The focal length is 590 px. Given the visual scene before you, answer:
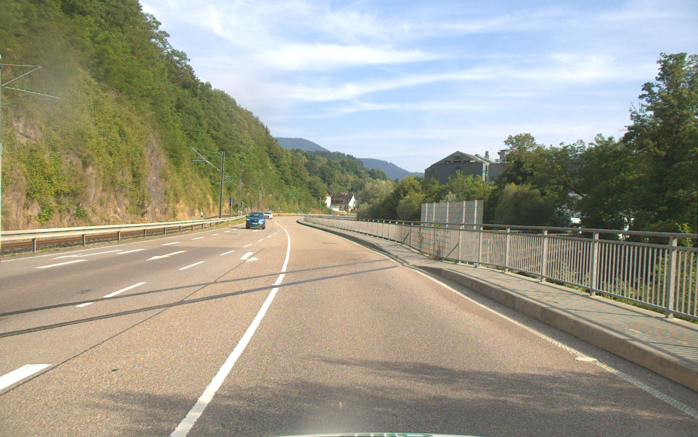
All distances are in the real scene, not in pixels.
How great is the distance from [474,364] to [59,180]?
1392 inches

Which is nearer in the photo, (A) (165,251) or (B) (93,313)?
(B) (93,313)

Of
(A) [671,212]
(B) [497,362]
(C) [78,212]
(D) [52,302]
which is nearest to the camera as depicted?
(B) [497,362]

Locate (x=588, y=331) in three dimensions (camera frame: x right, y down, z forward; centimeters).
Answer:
(303, 144, 764)

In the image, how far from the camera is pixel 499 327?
27.8 ft

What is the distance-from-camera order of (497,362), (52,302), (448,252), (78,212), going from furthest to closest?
(78,212) → (448,252) → (52,302) → (497,362)

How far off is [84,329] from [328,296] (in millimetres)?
4665

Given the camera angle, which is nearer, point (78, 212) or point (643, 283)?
point (643, 283)

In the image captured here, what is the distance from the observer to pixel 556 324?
859 centimetres

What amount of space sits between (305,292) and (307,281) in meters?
2.28

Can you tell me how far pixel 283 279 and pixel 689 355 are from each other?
376 inches

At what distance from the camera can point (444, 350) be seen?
22.8ft

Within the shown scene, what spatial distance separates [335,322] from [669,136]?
2148 inches

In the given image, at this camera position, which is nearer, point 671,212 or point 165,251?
point 165,251

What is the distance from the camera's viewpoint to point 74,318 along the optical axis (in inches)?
345

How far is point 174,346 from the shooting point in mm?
7102

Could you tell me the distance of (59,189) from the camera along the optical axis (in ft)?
118

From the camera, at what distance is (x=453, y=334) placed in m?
7.83

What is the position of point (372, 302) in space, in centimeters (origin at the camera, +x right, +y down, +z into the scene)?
(33, 153, 1072)

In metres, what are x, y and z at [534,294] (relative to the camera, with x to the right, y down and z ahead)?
(3.24, 1.36, 10.61)

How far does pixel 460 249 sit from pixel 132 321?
13186 mm

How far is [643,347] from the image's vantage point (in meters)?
6.39

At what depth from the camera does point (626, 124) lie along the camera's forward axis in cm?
6356
